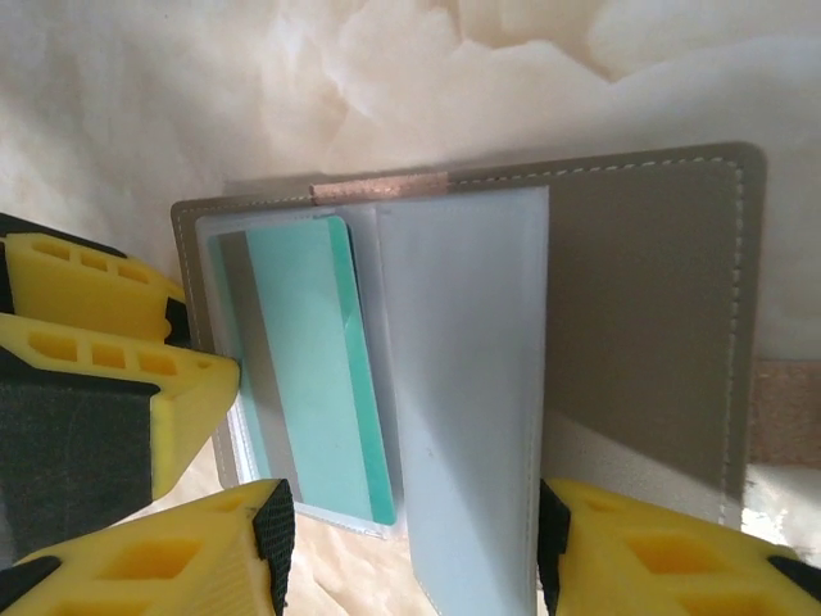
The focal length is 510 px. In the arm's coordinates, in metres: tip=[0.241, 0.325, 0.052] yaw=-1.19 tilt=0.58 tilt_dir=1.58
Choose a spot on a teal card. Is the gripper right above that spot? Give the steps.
Teal card: at (309, 361)
Where the gripper would land: (448, 469)
Offset right in the image ≈ -0.052 m
Offset up in the image ≈ 0.010 m
Image right, in the arm's axes = (cos(yaw), sin(yaw)) = (cos(-1.19), sin(-1.19)) = (0.372, -0.928)
Image up, in the arm's axes = (-sin(yaw), cos(yaw)) = (0.928, 0.372)
Move = offset right × image right + offset up × image up = -0.052 × (0.372, -0.928) + 0.010 × (0.928, 0.372) = (-0.010, 0.052) m
New position = tip + move = (0.241, 0.325) + (-0.010, 0.052) = (0.231, 0.377) m
Length of the move = √((-0.010)² + 0.052²) = 0.053 m
Lined up (within 0.02 m)? 0.053 ≥ 0.02, so no
